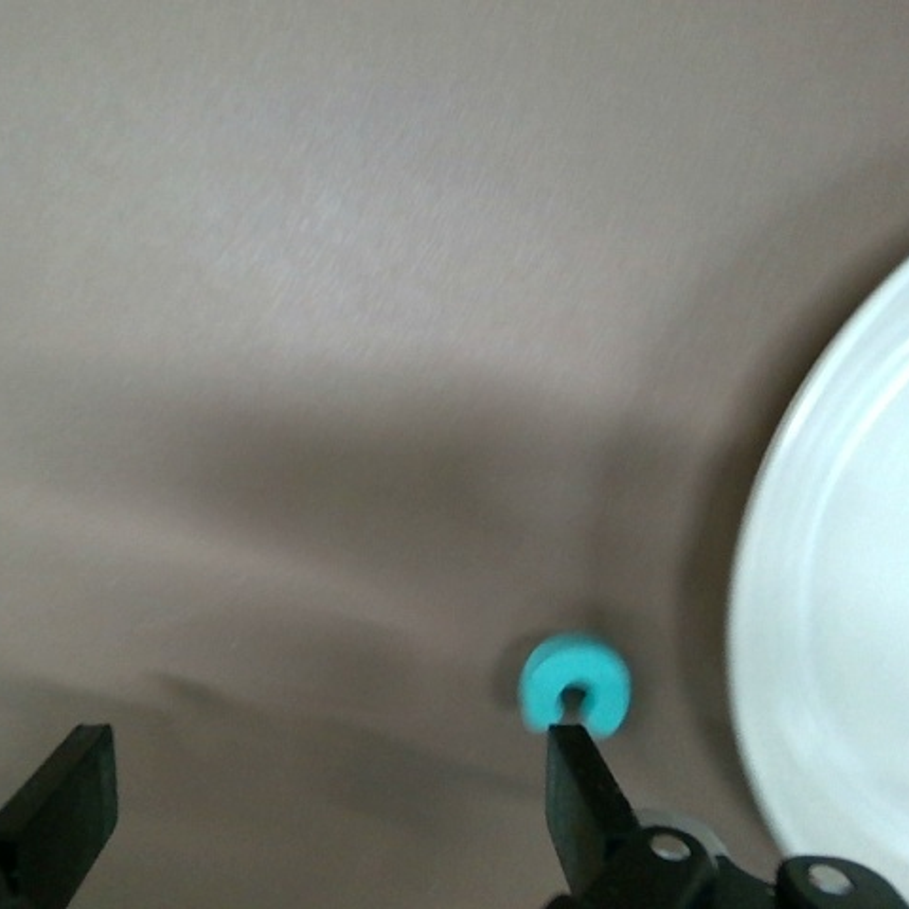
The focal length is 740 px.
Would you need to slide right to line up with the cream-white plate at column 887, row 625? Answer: Yes
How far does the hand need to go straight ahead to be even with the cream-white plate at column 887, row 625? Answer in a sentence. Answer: The cream-white plate at column 887, row 625 lies ahead of the gripper tips, along the gripper axis, by 0.5 inches.
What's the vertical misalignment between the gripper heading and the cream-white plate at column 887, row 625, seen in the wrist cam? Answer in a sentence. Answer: The vertical component of the cream-white plate at column 887, row 625's offset from the gripper axis, in the wrist image, is 0.9 inches up.
